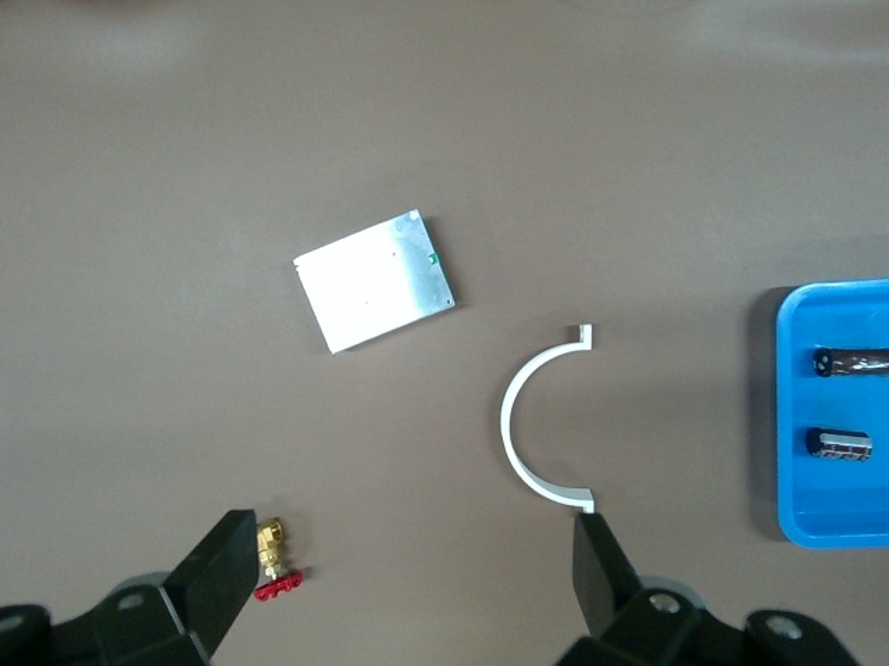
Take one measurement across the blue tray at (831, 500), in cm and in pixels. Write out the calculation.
Physical span ≈ 25.9 cm
Edges: (832, 283), (832, 547)
Apparent span = 547 − 283 = 264 px
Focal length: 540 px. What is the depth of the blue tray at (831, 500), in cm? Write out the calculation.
Distance = focal length × physical span ÷ apparent span = 540 × 25.9 ÷ 264 = 53.0 cm
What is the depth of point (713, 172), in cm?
53.2
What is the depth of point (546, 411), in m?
0.558
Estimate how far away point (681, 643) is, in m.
0.094
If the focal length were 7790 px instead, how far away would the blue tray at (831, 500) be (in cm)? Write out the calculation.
Distance = focal length × physical span ÷ apparent span = 7790 × 25.9 ÷ 264 = 764.2 cm
